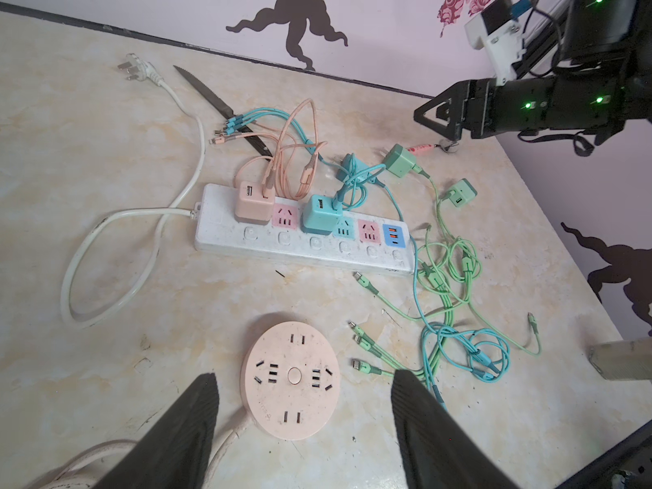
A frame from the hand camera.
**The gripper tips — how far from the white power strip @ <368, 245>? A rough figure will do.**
roughly 30 cm

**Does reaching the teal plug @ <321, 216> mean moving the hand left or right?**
right

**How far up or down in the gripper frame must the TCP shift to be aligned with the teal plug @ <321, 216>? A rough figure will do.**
4 cm down

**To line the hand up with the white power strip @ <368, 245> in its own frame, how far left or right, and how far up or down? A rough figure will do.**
9 cm right, then 10 cm down

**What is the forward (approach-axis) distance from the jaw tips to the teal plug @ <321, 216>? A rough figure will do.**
roughly 24 cm

